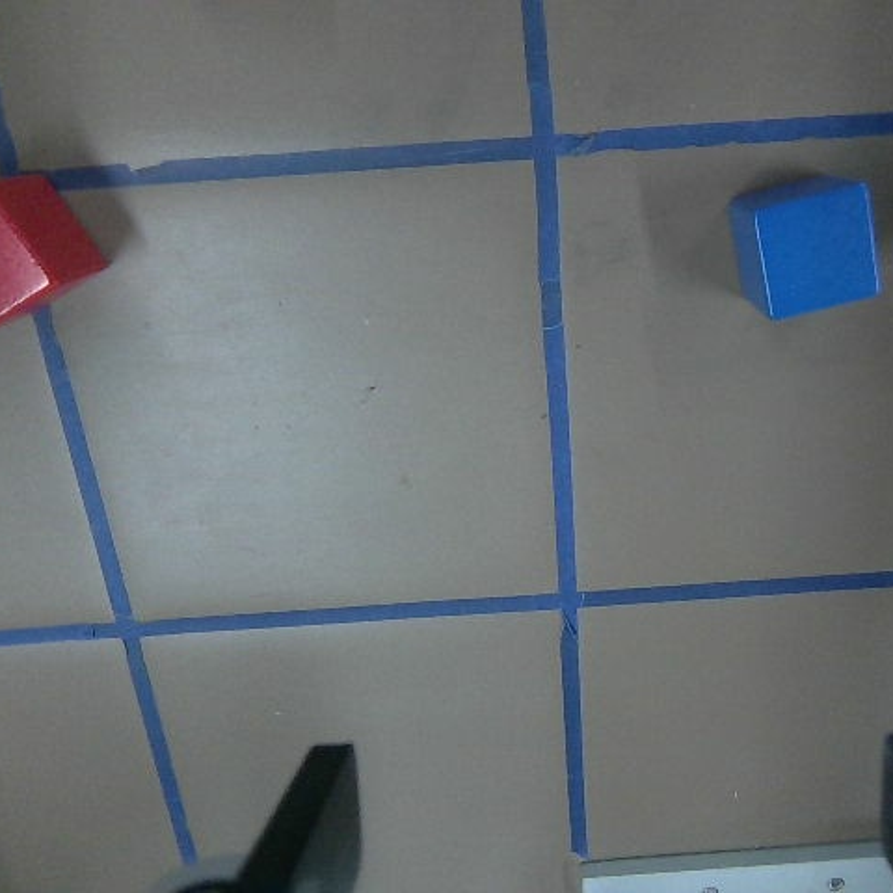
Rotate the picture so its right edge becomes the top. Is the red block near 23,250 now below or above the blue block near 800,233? Below
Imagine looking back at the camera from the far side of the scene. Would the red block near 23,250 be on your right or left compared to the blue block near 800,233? Right
